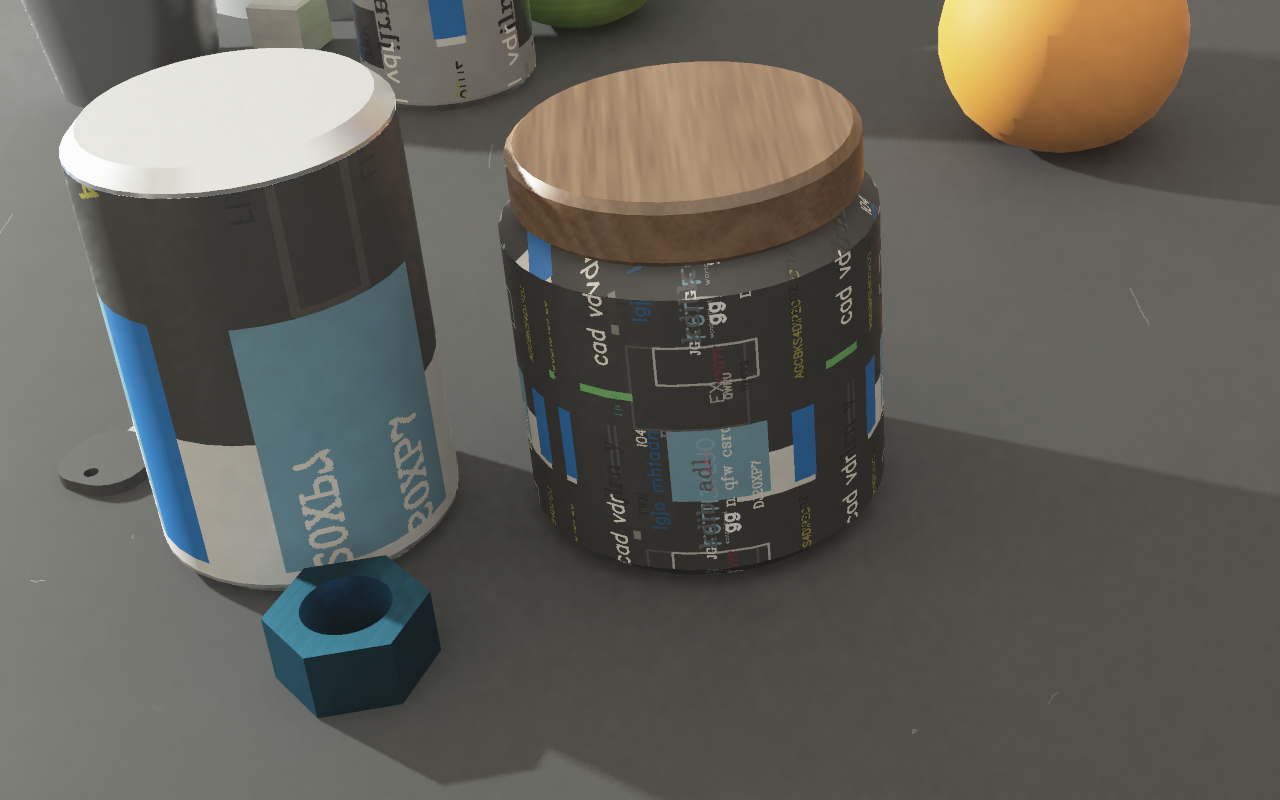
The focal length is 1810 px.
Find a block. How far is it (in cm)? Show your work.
Pixel: (289, 24)
Endpoints: (249, 25), (330, 25)
Size in pixels = 330 - 249 = 81 px
Real size ≈ 3.2 cm
Distance from the camera = focal length * real size / size in pixels = 1810 * 3.2 / 81 = 71.5 cm
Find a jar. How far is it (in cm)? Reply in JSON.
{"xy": [697, 313], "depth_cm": 37.6}
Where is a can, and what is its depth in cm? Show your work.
Pixel: (267, 309)
Endpoints: (207, 55), (346, 560)
Size in pixels = sqrt((346 - 207)^2 + (560 - 55)^2) = 524 px
Real size ≈ 12.2 cm
Distance from the camera = focal length * real size / size in pixels = 1810 * 12.2 / 524 = 42.1 cm
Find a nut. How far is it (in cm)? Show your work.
Pixel: (359, 657)
Endpoints: (269, 650), (435, 622)
Size in pixels = sqrt((435 - 269)^2 + (650 - 622)^2) = 168 px
Real size ≈ 3.6 cm
Distance from the camera = focal length * real size / size in pixels = 1810 * 3.6 / 168 = 38.8 cm
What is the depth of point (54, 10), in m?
0.68
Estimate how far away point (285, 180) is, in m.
0.37
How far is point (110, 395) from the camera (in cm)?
51.4
